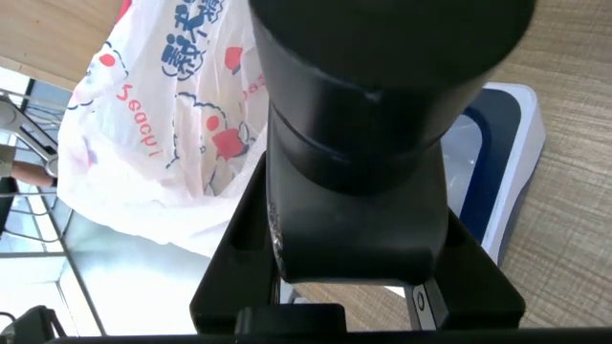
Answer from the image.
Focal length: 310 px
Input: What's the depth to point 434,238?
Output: 6.7 centimetres.
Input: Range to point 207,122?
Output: 35.1 centimetres.
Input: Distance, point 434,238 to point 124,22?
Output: 30.1 centimetres.
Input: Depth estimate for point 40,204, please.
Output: 277.6 centimetres.
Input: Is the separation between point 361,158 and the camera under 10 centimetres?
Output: Yes.
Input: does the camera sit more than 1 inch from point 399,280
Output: Yes.
